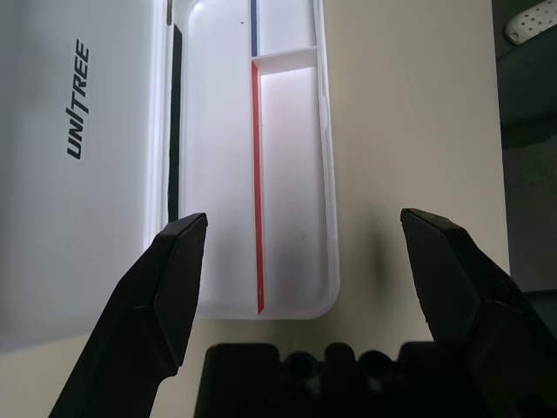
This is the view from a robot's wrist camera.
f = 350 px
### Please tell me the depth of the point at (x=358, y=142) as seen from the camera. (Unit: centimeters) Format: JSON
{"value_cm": 18}

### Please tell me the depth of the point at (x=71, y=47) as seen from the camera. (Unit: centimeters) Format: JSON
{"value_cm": 14}

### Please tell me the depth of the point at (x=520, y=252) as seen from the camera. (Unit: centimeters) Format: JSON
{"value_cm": 80}

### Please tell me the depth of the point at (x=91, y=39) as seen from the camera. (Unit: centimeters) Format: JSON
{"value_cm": 15}

